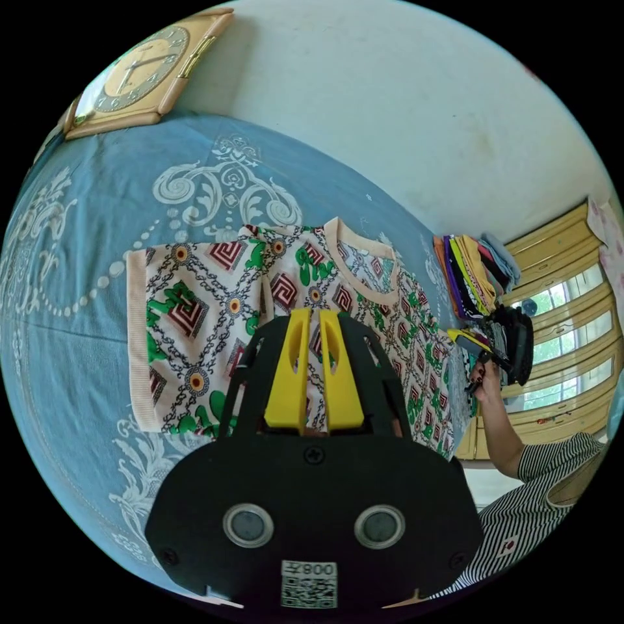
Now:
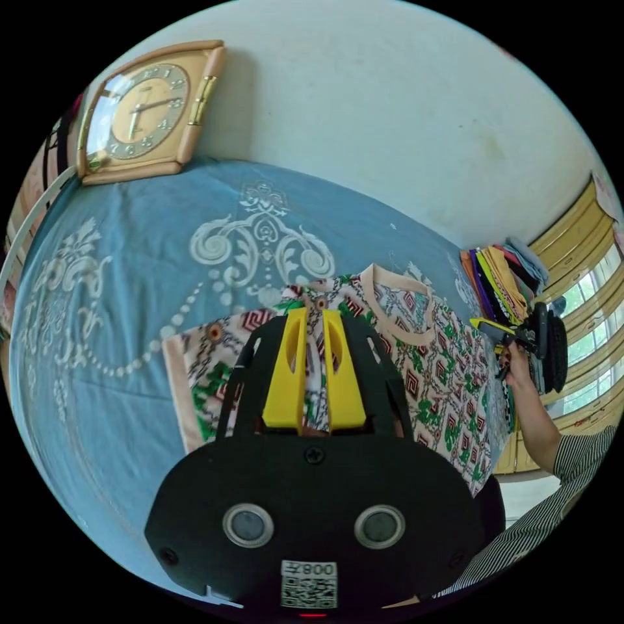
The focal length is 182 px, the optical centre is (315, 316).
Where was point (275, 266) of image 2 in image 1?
[238, 211]
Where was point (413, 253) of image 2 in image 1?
[385, 225]
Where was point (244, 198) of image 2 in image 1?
[217, 147]
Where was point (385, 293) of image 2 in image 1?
[352, 254]
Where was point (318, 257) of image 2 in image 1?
[285, 208]
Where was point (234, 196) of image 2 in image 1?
[207, 145]
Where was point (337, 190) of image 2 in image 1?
[315, 154]
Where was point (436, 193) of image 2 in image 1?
[417, 174]
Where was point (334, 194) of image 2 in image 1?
[311, 157]
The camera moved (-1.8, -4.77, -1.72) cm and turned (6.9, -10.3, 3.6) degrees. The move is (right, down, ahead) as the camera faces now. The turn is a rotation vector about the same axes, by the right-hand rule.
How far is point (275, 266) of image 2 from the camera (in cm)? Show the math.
Match in image 1: (238, 211)
Lens distortion: too large to triangulate
Depth by eye ≈ 31.8 cm
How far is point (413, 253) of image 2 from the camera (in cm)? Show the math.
Match in image 1: (385, 225)
Lens distortion: too large to triangulate
Depth by eye ≈ 56.2 cm
